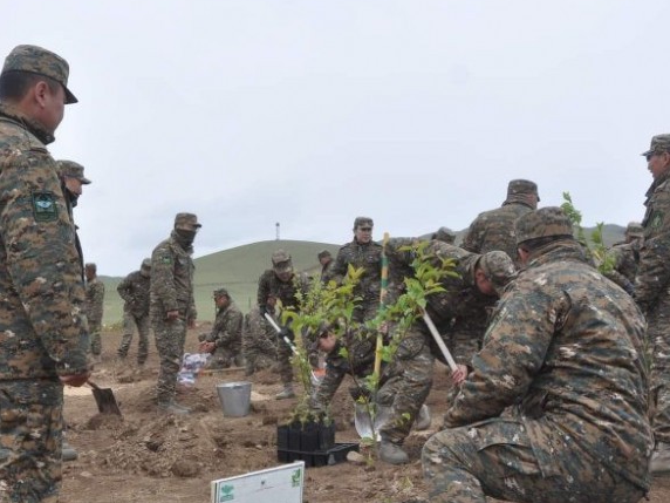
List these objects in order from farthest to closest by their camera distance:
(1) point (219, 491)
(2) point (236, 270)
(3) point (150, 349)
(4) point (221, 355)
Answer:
(2) point (236, 270)
(3) point (150, 349)
(4) point (221, 355)
(1) point (219, 491)

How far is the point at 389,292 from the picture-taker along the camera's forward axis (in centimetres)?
749

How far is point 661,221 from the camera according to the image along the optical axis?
5984 millimetres

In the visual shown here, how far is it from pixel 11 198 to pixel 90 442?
5.64m

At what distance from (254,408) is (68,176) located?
14.2 ft

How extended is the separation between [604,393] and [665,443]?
3.02 m

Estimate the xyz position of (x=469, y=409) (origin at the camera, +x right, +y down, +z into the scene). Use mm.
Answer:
(564, 674, 3213)

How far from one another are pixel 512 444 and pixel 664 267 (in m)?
3.42

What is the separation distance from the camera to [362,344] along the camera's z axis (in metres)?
7.49

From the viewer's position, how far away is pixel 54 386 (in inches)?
119

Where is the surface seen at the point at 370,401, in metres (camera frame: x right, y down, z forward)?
(0.22, 0.94, 4.66)

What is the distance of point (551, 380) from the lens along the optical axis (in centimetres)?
320

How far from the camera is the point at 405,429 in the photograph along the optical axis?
21.6ft

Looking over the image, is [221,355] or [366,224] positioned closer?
[366,224]

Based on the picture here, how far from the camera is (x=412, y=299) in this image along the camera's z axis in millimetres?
4242

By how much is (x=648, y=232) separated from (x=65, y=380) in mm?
4742

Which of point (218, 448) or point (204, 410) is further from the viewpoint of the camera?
point (204, 410)

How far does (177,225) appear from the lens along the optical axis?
392 inches

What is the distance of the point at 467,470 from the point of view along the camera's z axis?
10.1 feet

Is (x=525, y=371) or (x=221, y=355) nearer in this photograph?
(x=525, y=371)

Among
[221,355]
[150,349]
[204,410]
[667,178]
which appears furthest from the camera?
[150,349]

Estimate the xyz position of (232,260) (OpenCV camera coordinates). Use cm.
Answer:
(-755, 71, 5449)

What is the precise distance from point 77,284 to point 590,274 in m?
2.18
